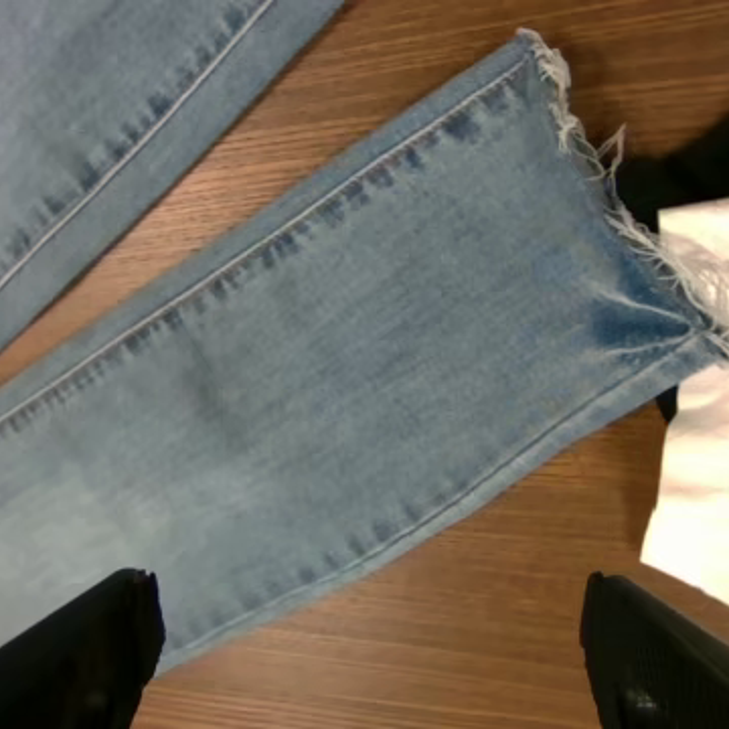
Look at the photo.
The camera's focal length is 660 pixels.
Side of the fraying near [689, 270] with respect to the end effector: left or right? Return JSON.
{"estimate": "right"}
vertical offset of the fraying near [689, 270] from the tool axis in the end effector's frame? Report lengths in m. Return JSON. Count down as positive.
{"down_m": -0.01}
